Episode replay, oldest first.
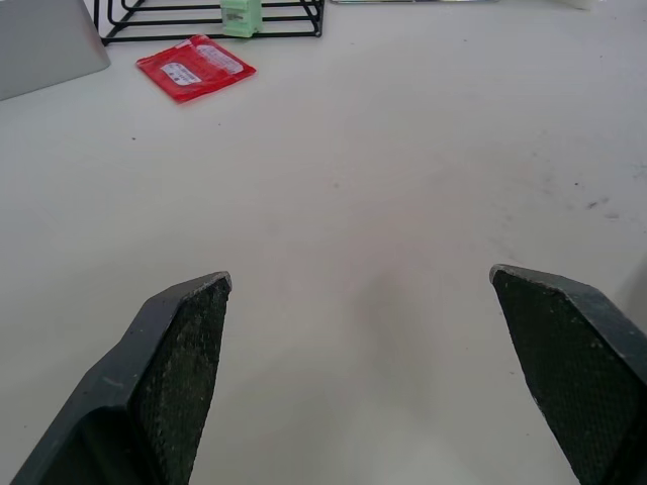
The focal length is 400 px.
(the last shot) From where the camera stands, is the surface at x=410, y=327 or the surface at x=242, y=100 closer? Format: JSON {"estimate": "surface at x=410, y=327"}
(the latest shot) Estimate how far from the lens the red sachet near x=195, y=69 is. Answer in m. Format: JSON {"estimate_m": 0.303}
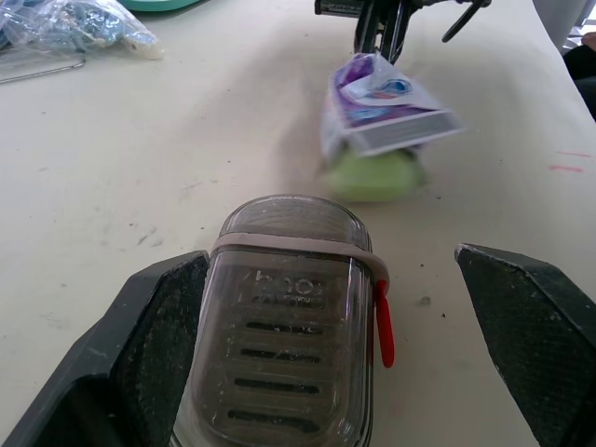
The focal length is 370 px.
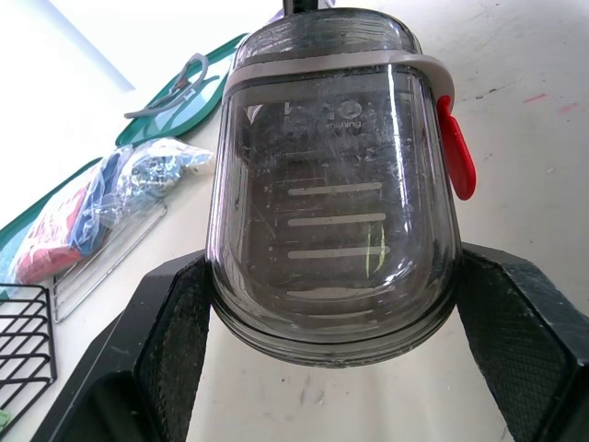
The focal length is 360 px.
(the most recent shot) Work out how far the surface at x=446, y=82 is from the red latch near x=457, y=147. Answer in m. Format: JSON {"estimate_m": 0.019}
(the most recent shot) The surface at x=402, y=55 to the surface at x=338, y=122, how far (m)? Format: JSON {"estimate_m": 0.027}
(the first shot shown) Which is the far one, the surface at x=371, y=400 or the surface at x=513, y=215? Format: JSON {"estimate": "surface at x=513, y=215"}
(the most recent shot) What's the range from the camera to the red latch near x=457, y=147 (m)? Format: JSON {"estimate_m": 0.099}
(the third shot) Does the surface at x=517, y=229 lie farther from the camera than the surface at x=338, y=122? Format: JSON {"estimate": true}
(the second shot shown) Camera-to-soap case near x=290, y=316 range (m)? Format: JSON {"estimate_m": 0.121}
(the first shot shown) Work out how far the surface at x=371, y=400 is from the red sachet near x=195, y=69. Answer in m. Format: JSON {"estimate_m": 0.278}
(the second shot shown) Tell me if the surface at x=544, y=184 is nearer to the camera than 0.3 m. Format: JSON {"estimate": true}
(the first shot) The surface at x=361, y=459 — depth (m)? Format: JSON {"estimate_m": 0.120}
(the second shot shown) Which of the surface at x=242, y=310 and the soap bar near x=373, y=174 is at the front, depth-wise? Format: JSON {"estimate": "surface at x=242, y=310"}
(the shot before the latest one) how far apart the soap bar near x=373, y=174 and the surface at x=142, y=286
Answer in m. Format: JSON {"estimate_m": 0.150}
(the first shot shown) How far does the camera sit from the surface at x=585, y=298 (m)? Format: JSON {"estimate_m": 0.072}
